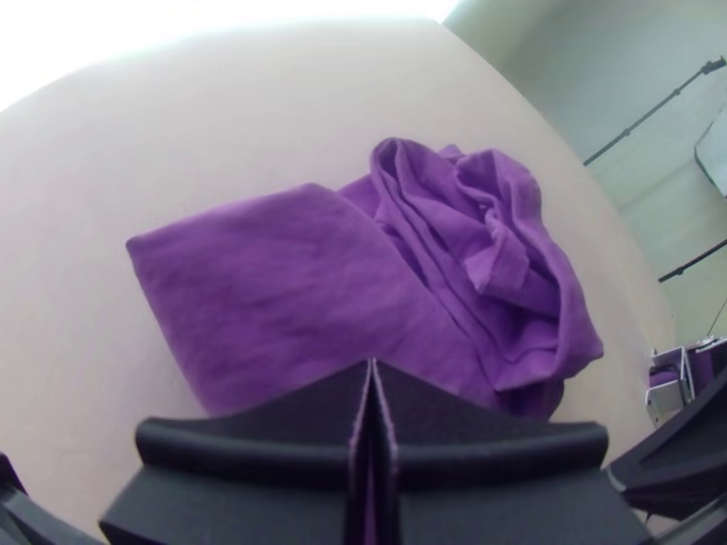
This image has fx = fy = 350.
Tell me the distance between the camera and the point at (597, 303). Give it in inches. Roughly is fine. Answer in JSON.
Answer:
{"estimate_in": 13}
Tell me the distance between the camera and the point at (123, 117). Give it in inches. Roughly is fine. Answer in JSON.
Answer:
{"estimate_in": 7}
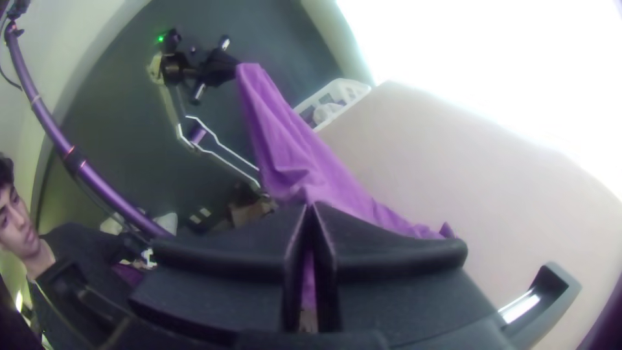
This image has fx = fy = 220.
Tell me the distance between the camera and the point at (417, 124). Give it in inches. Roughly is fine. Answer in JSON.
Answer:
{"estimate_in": 26}
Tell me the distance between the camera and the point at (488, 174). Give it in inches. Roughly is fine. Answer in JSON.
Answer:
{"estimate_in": 16}
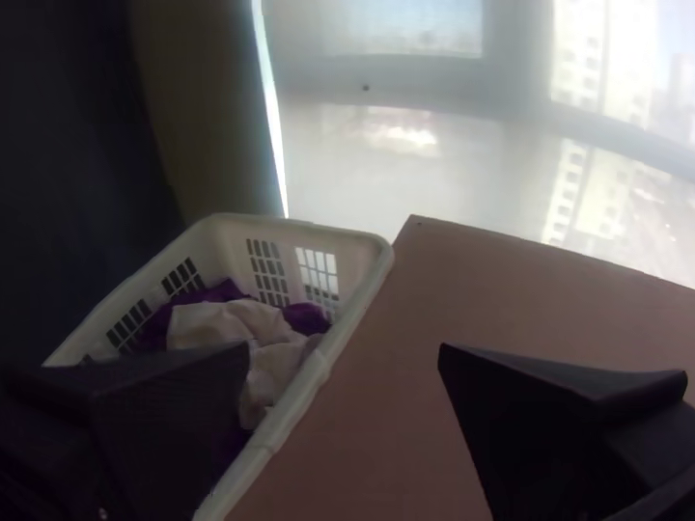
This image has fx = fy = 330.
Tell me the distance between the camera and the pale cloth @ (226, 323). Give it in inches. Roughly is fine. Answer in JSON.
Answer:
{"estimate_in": 16}
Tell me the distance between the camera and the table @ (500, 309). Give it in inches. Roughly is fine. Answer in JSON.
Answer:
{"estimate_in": 15}
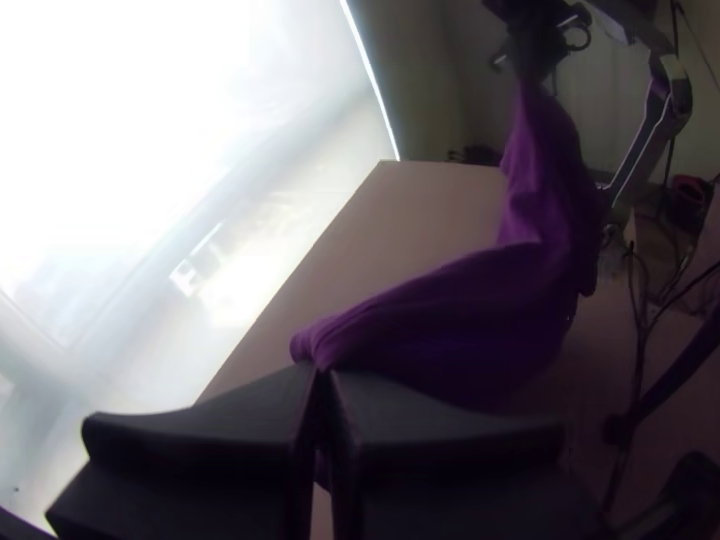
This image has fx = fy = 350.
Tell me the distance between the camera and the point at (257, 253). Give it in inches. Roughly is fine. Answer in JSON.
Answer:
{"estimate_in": 35}
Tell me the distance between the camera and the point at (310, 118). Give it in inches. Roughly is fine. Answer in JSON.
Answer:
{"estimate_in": 37}
